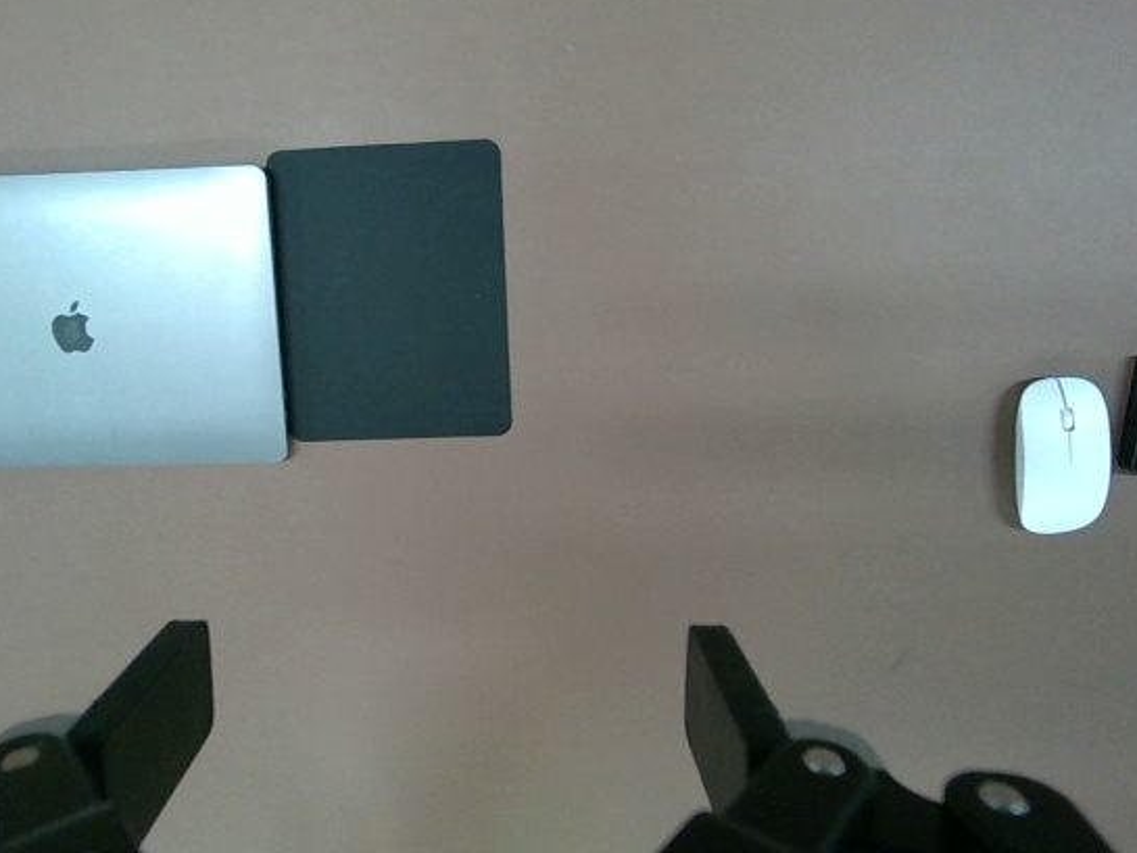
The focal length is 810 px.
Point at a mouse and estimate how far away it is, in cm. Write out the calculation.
Location: (1060, 453)
Opposite edges: (1062, 378), (1062, 532)
Span in pixels = 532 - 378 = 154 px
Real span ≈ 11.0 cm
Distance = focal length · real span / span in pixels = 810 · 11.0 / 154 = 57.9 cm
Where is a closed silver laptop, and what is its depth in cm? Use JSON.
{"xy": [71, 318], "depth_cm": 57.8}
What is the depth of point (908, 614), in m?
0.60
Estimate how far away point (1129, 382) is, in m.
0.56
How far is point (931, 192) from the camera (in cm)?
54.7
